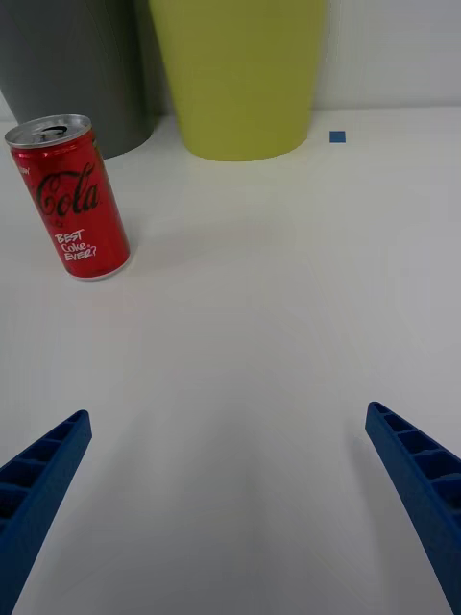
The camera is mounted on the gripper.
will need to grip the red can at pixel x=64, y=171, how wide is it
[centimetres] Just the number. 4.8
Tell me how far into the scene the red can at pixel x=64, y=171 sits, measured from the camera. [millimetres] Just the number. 223
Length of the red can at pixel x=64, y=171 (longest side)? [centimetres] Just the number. 10.9
